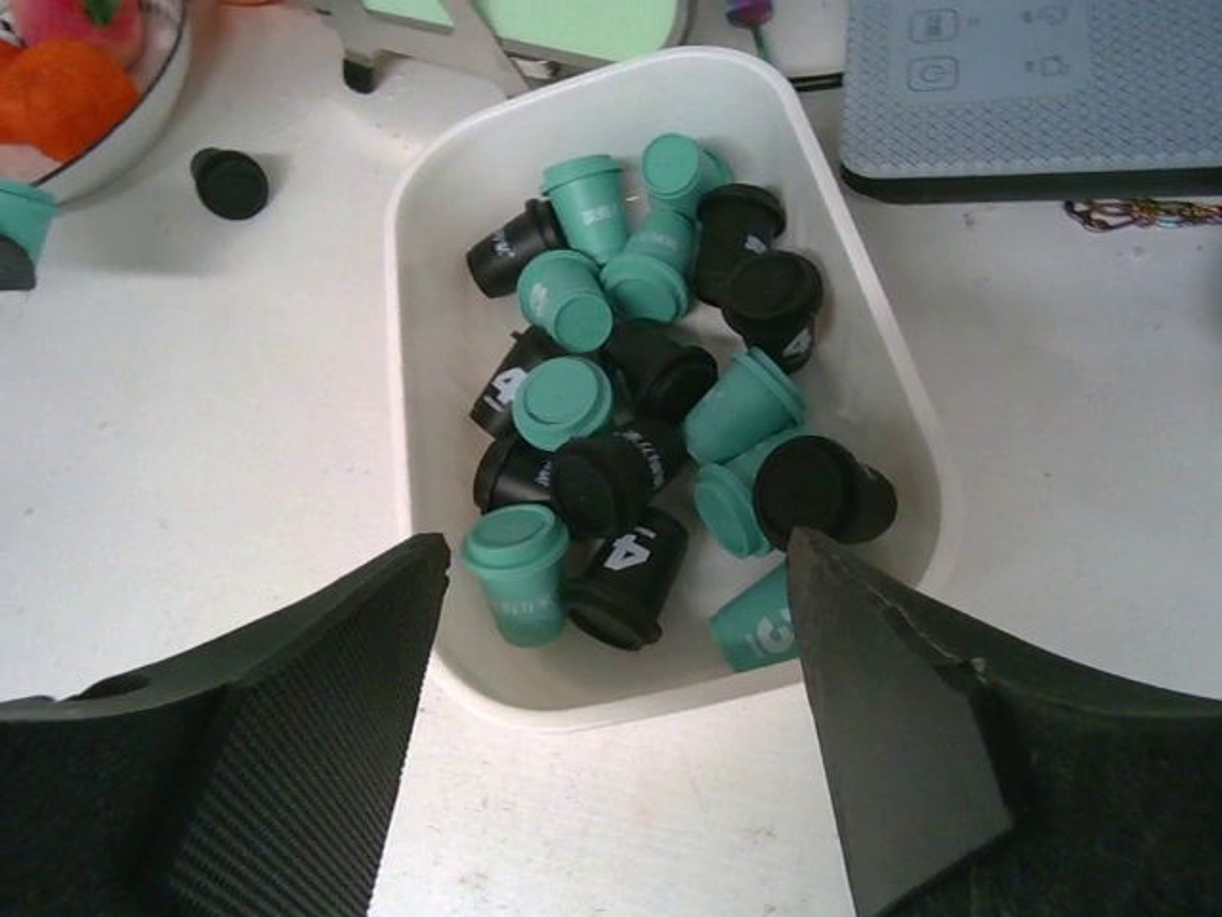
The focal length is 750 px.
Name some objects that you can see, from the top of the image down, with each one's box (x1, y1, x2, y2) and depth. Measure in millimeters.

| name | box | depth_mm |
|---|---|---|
| gray electronic device | [840, 0, 1222, 203] | 270 |
| white bowl | [0, 0, 191, 203] | 425 |
| orange toy fruit | [0, 40, 139, 162] | 414 |
| white plastic bin | [388, 48, 959, 730] | 252 |
| teal toy cup | [642, 134, 733, 220] | 289 |
| teal toy cup | [542, 155, 630, 266] | 303 |
| teal toy cup | [0, 180, 57, 266] | 305 |
| teal toy cup | [624, 210, 695, 277] | 296 |
| teal toy cup | [517, 250, 615, 353] | 284 |
| teal toy cup | [601, 252, 691, 323] | 288 |
| teal toy cup | [682, 348, 806, 464] | 256 |
| teal toy cup | [512, 357, 613, 451] | 261 |
| teal toy cup | [693, 424, 811, 558] | 248 |
| teal toy cup | [462, 504, 571, 648] | 237 |
| teal toy cup | [710, 564, 798, 672] | 231 |

